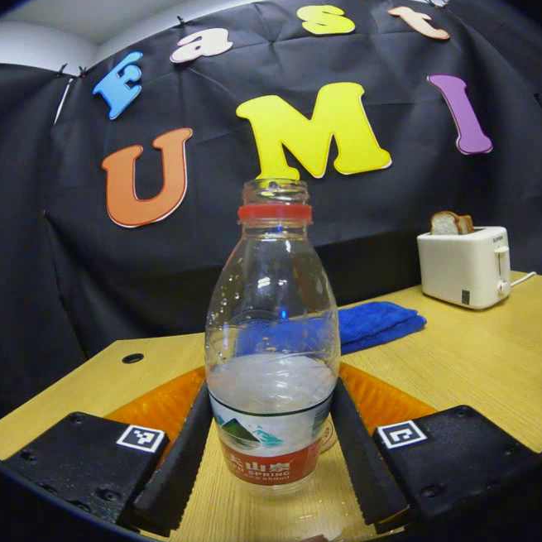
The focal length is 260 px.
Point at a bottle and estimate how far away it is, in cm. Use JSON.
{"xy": [273, 347], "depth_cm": 9.3}
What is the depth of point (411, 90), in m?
0.536
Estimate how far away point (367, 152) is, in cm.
57.1
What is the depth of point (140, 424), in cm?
7.5
